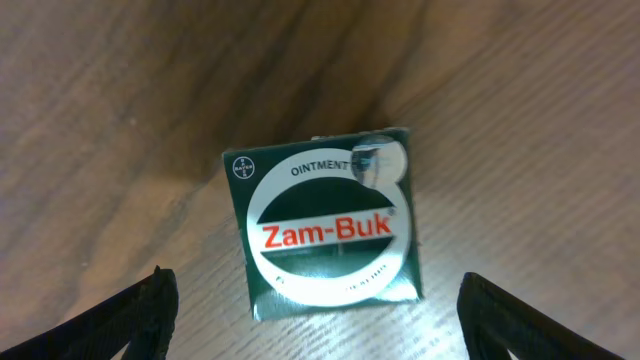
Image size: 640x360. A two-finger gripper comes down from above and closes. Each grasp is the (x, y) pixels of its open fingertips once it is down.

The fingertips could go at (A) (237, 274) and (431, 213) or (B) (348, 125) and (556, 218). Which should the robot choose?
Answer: A

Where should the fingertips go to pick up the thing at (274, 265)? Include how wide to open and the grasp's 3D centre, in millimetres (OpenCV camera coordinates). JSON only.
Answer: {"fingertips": [[227, 225], [432, 201]], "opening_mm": 83, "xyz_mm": [4, 14, 130]}

